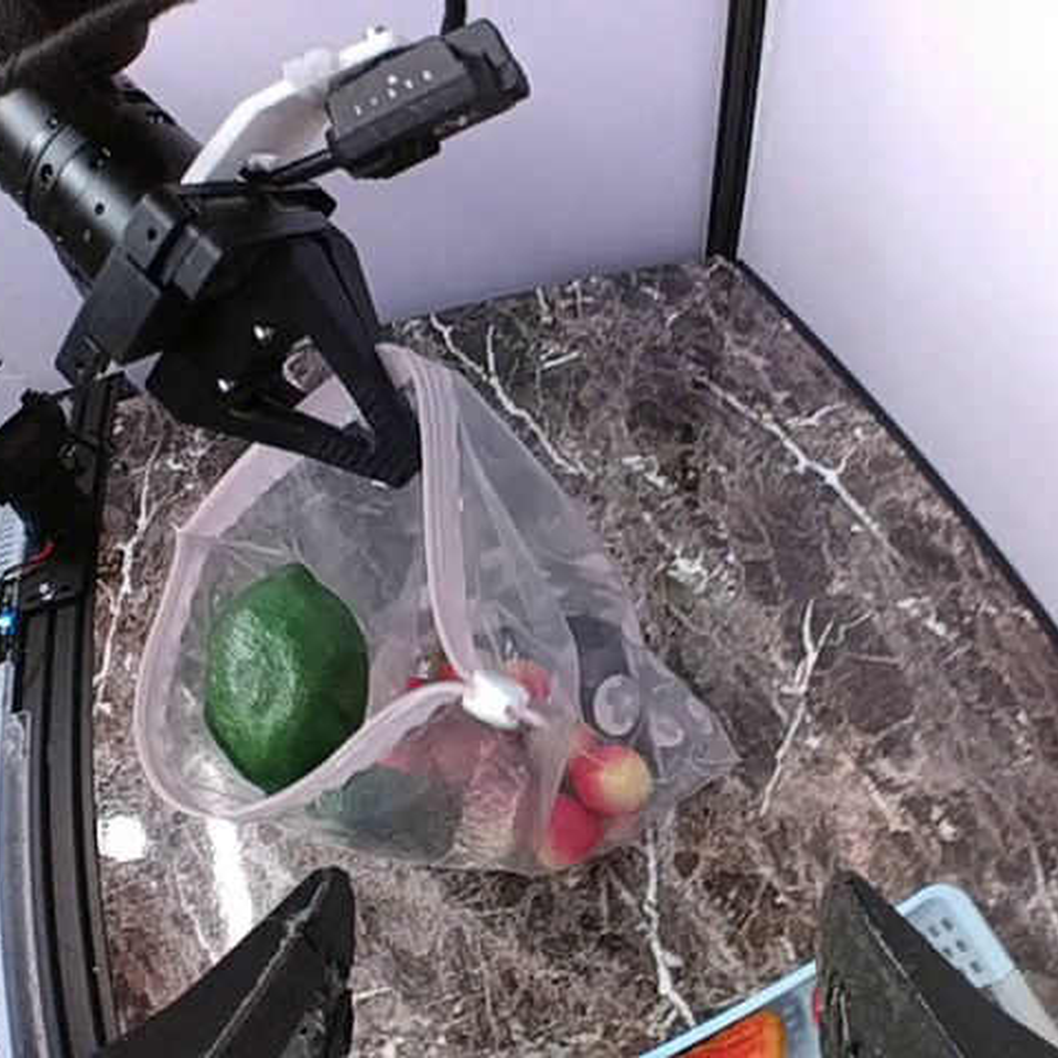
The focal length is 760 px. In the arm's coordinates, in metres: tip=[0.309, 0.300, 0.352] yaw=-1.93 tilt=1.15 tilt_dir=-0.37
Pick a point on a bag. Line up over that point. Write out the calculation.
Bag: at (523, 699)
Where the gripper would land: (571, 1027)
Offset right in the picture ≈ -0.016 m
Offset up in the picture ≈ 0.073 m
Picture right, in the arm's axes = (cos(yaw), sin(yaw)) = (cos(-1.93), sin(-1.93)) = (-0.352, -0.936)
Picture up, in the arm's axes = (-sin(yaw), cos(yaw)) = (0.936, -0.352)
Move = offset right * picture right + offset up * picture up = -0.016 * (-0.352, -0.936) + 0.073 * (0.936, -0.352) = (0.074, -0.011) m
New position = tip + move = (0.309, 0.300) + (0.074, -0.011) = (0.383, 0.289) m
Distance to move = sqrt(0.074^2 + (-0.011)^2) = 0.075 m
Lined up to begin with (within 0.02 m)? 0.075 >= 0.02, so no
